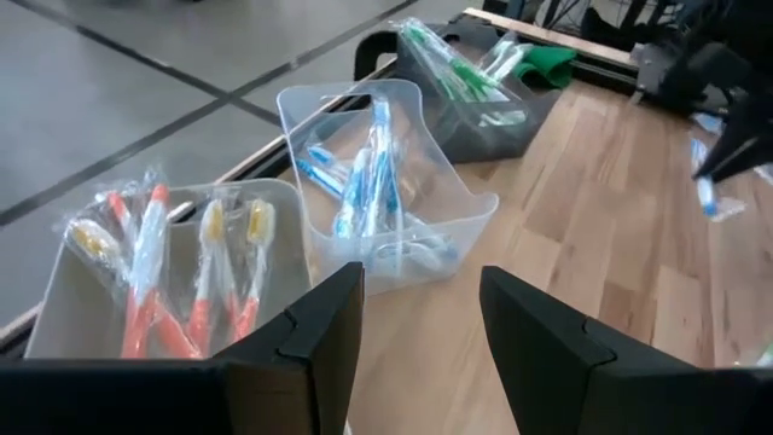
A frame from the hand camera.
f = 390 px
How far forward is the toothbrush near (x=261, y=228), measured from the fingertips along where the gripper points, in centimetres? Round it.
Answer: 14cm.
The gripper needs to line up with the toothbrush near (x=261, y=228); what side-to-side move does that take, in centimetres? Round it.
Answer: 9cm left.
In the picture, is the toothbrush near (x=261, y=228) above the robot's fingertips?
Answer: Yes.
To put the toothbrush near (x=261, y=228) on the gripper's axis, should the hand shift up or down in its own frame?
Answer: Down.
